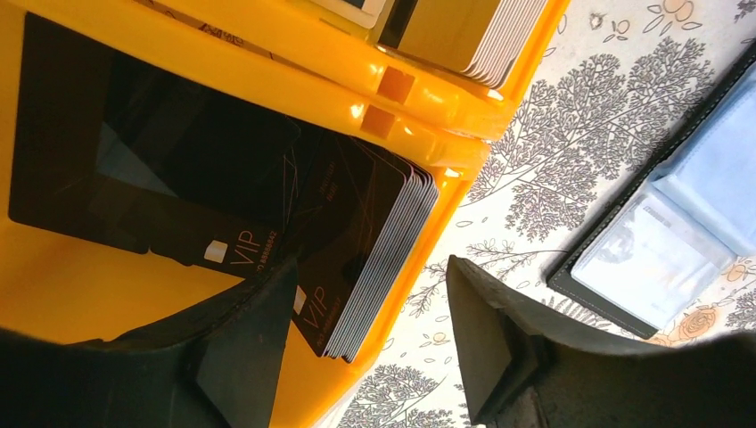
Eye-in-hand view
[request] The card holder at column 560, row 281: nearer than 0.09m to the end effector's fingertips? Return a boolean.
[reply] False
